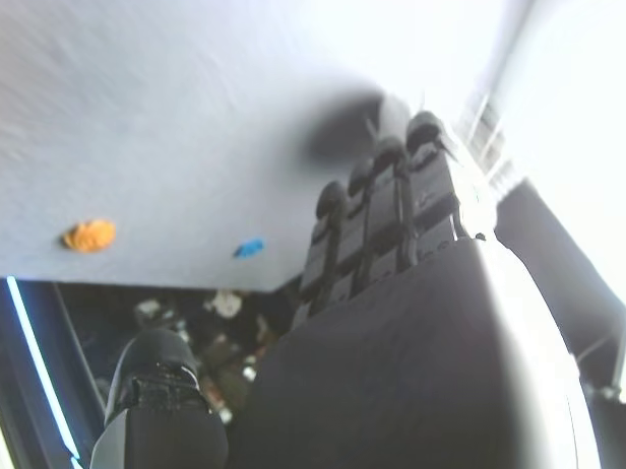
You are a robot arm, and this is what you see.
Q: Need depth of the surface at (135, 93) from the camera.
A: Estimated at 0.232 meters.
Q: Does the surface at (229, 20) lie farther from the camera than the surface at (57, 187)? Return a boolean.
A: false
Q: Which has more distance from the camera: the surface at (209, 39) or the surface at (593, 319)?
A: I'd go with the surface at (593, 319).
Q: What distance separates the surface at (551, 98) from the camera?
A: 0.496 meters or so.
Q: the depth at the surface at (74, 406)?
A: Looks like 0.513 meters.
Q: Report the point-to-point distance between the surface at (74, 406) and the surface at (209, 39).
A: Somewhere around 0.566 meters.
